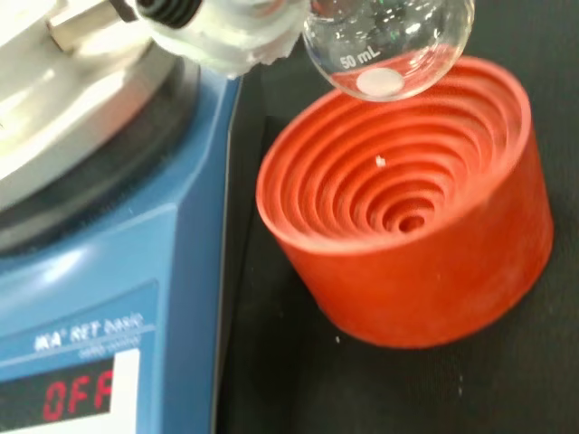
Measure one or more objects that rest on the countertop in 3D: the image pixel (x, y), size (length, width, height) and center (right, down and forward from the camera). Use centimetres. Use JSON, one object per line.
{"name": "red rubber flask stand", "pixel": [421, 221], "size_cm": [9.0, 8.3, 4.9], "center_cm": [4.0, -0.4, 19.5]}

